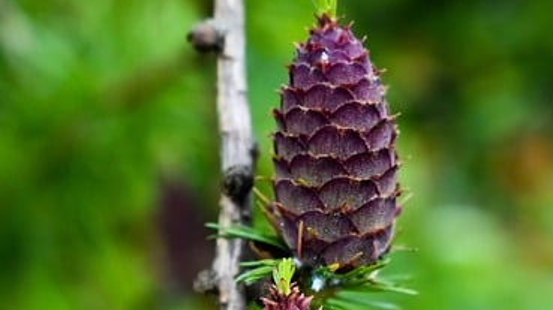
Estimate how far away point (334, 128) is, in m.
0.39
